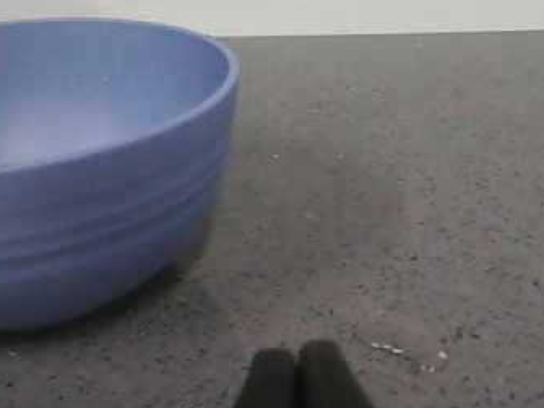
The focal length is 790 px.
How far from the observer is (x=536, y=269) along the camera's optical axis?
0.278m

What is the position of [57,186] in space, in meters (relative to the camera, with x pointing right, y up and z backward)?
(-0.052, 0.004, -0.197)

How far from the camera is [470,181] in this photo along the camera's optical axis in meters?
0.342

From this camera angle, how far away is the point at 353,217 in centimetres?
31.7

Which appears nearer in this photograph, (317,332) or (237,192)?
(317,332)

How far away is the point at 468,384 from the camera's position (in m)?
0.226

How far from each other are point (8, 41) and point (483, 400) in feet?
0.742

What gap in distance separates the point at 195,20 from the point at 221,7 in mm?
21

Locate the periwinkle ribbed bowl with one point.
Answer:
(0, 164)

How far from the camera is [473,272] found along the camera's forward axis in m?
0.277

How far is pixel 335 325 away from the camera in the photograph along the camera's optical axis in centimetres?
25.3

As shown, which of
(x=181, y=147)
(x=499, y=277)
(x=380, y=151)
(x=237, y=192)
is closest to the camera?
(x=181, y=147)

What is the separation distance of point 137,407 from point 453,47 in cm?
36.4

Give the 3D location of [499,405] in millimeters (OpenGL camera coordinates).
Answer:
(62, -55, -218)

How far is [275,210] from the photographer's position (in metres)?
0.324

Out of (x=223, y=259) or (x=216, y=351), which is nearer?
(x=216, y=351)

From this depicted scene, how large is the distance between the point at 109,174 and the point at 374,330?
9.9cm

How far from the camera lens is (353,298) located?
26.6 cm
